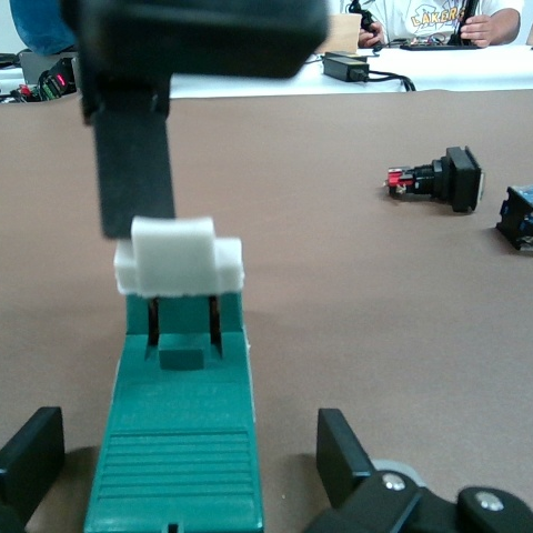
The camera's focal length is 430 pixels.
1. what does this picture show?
a close-up of a teal and white plastic part in front of a dark gripper over a brown tabletop, with a couple of small black components off to the right.
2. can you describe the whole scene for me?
a teal part with a white piece on top sits up close on a brown surface, with black gripper parts around it. two small black components lie to the right, one of them with a red bit at its end. in the background there's a white table with a black box and cables, and a person in a white printed shirt.
3. What's the approach distance from the fingertips to the load switch at (459, 179) in centimeters? Answer in a sentence.
Along the gripper's pointing direction, the load switch at (459, 179) lies ahead of the fingertips by 14.0 cm.
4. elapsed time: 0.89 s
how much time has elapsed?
0.89 s
5. Figure out if the end effector must move up or down in its own image frame to point at the point at (177, 257). Answer in a sentence.
In the camera picture, the vertical way to aim at the point at (177, 257) is up.
